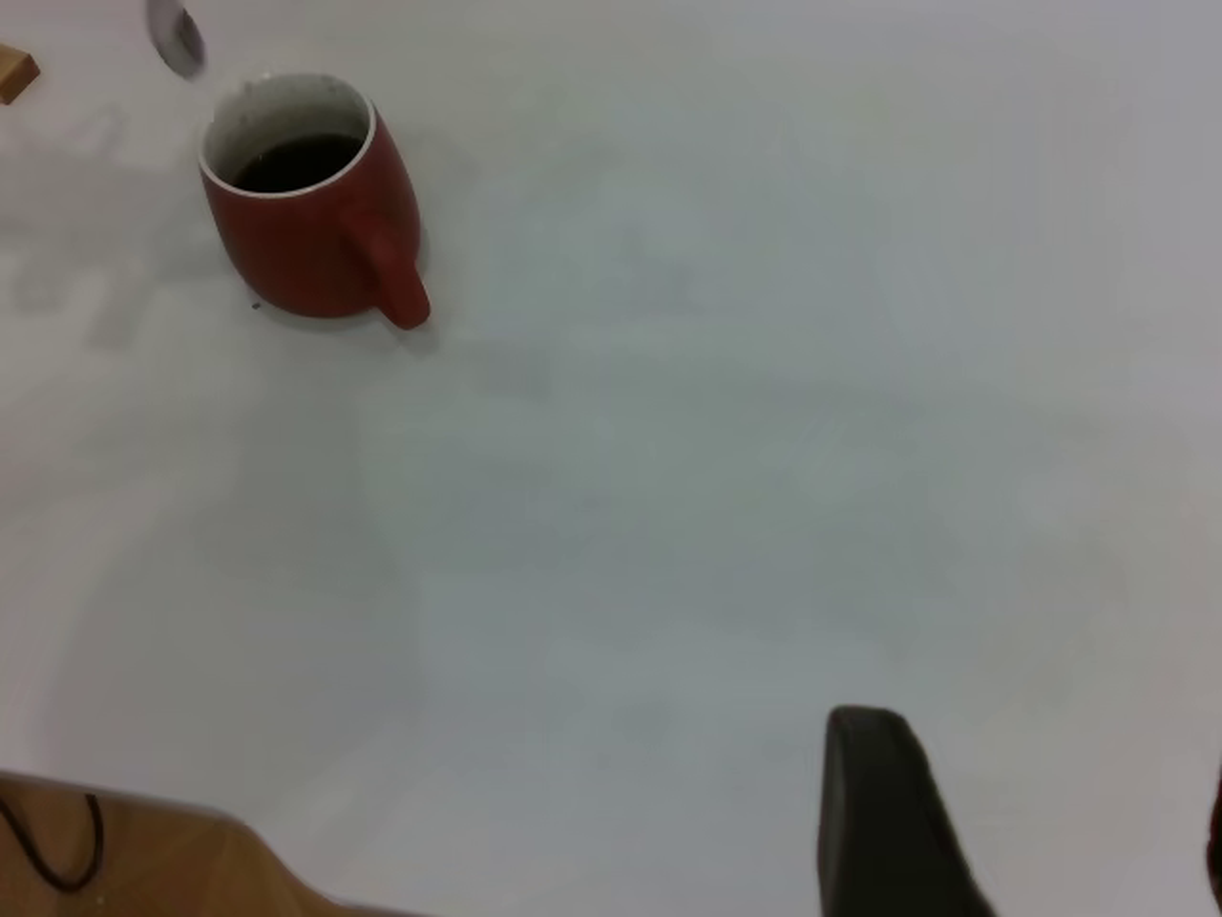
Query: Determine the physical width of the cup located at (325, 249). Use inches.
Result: I'd put it at 3.7 in.
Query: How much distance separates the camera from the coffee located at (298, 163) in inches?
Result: Looks like 22.6 in.
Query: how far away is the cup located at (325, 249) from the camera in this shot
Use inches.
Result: 21.4 in, roughly.
